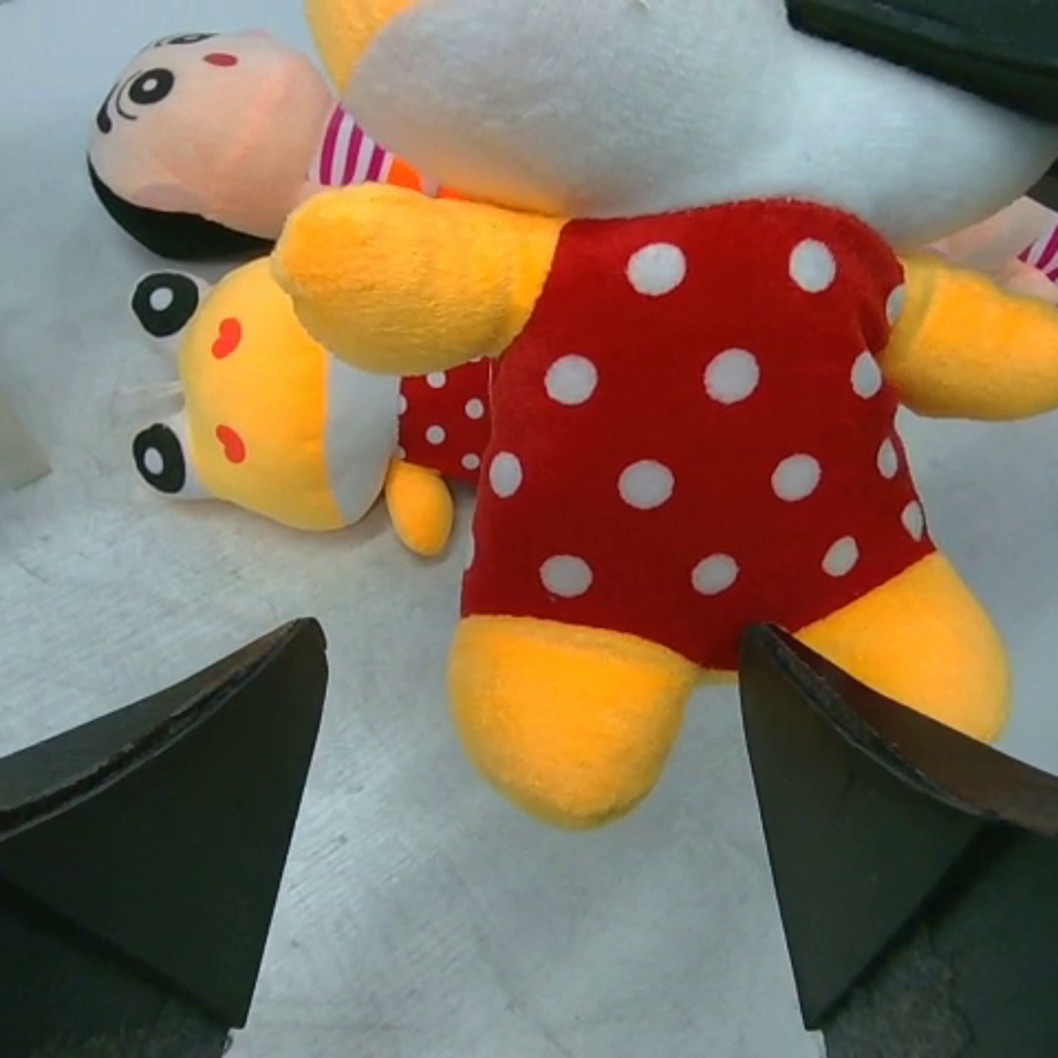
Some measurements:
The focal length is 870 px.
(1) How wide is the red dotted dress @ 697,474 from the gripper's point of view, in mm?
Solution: Just about 70 millimeters.
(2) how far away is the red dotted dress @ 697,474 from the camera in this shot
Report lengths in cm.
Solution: Roughly 13.5 centimeters from the viewpoint.
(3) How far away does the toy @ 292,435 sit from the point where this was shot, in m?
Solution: Estimated at 0.326 meters.
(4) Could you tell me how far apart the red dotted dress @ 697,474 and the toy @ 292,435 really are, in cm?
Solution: 22.9 centimeters or so.
